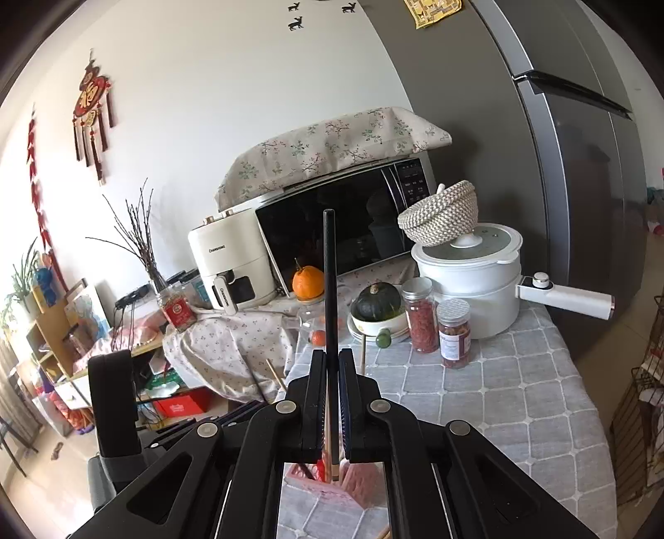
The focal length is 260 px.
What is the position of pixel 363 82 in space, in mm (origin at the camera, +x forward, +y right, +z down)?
(714, 111, -781)

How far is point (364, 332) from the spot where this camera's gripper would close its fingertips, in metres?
0.411

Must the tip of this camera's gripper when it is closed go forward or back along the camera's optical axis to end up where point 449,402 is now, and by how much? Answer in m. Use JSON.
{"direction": "forward", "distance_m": 0.228}

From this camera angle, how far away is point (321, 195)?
1.916 feet

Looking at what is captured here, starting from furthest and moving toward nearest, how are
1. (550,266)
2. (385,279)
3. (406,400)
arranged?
(385,279) → (550,266) → (406,400)

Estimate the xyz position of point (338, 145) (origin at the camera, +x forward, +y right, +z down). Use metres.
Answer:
(0.527, 0.010, -0.340)

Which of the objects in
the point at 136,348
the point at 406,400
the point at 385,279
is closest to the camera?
the point at 406,400

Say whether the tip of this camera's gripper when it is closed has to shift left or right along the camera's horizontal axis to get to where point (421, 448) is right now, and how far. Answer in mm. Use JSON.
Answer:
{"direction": "right", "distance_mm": 23}

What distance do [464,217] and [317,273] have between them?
33.1cm

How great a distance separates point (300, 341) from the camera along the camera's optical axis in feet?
2.219

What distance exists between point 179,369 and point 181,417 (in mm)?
412

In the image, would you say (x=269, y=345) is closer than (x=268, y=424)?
No

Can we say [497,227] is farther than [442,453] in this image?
Yes

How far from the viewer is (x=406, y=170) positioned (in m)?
0.573

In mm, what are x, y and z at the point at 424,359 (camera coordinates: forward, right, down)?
(467, 177, 132)

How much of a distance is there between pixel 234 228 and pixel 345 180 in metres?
0.330

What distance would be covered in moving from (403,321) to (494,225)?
0.299 metres

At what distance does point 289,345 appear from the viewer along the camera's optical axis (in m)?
0.710

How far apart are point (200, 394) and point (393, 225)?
1.035 m

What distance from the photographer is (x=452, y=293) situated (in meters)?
0.417

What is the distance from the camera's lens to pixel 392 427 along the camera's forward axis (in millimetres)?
68

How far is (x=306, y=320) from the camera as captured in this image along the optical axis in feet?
1.995

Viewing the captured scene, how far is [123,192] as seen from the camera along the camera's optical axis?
30.32 inches

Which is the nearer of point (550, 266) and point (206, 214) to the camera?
point (550, 266)

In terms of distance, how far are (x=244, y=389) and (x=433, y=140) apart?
887 mm

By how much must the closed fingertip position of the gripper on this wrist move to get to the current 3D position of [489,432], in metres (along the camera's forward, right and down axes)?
(0.149, 0.223, 0.167)

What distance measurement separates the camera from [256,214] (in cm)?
58.4
